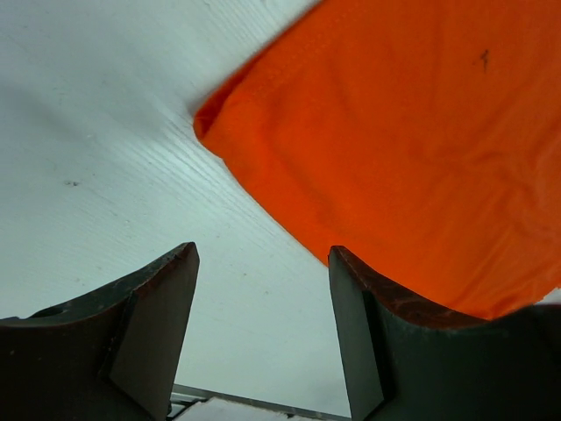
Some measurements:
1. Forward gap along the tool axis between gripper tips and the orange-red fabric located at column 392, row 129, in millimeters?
~104 mm
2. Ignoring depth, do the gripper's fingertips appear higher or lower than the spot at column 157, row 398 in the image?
higher
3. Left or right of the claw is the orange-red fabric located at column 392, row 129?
right
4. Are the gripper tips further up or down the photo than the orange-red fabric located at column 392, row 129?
down
